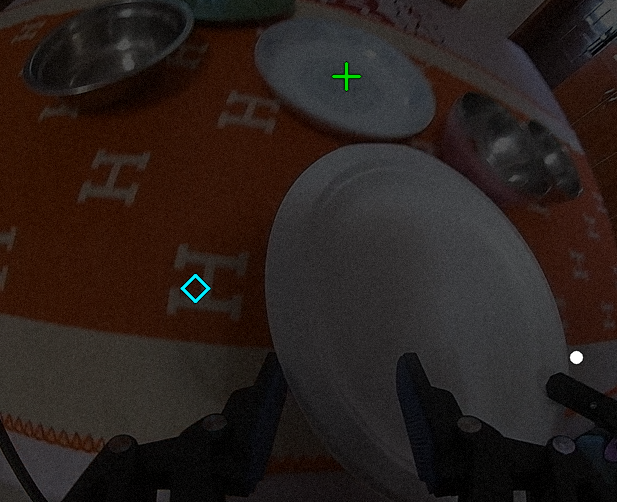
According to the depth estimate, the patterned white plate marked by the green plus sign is 296 mm from the camera.
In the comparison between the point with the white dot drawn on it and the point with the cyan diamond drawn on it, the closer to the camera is the point with the cyan diamond drawn on it.
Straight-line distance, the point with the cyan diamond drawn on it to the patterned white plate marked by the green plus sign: 249 mm.
